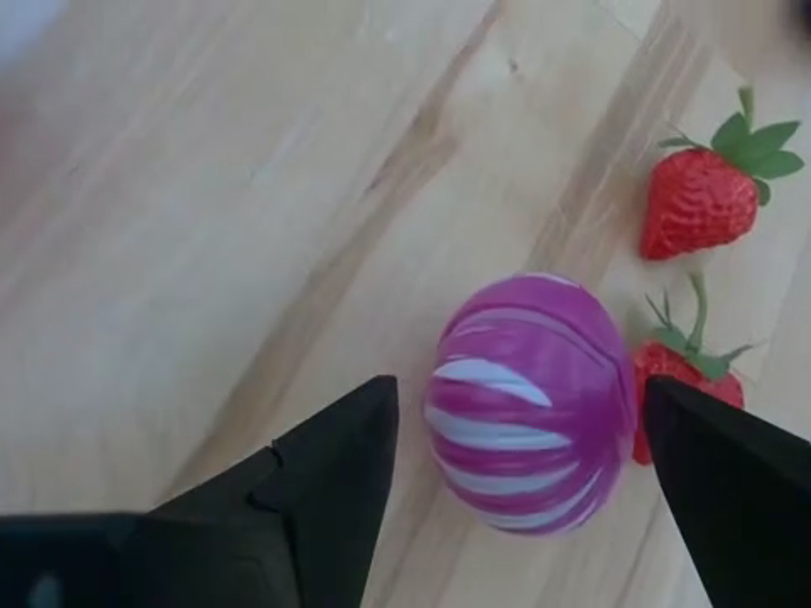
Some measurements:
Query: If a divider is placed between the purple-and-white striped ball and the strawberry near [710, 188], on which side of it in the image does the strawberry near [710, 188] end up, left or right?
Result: Right
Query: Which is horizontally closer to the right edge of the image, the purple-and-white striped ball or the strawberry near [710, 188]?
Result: The strawberry
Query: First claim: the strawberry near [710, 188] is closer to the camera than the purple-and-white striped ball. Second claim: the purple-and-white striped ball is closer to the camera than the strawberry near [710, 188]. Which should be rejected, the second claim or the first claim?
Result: The first claim
